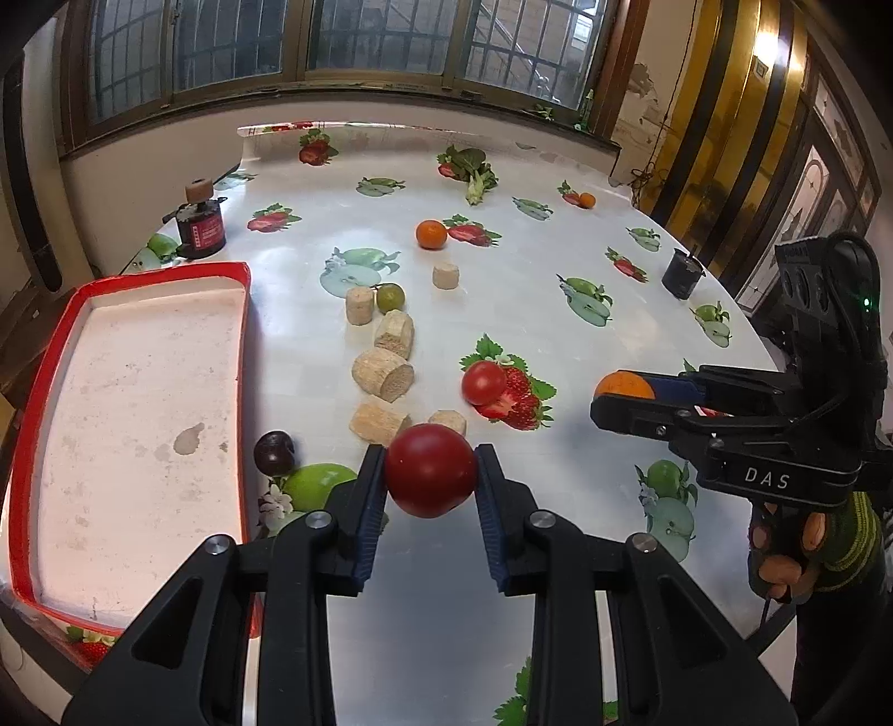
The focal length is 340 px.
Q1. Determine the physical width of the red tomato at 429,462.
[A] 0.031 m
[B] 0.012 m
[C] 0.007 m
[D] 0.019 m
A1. A

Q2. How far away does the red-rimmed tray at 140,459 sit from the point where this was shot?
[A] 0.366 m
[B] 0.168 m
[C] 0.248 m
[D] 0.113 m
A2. B

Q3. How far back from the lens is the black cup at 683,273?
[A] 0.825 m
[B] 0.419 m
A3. B

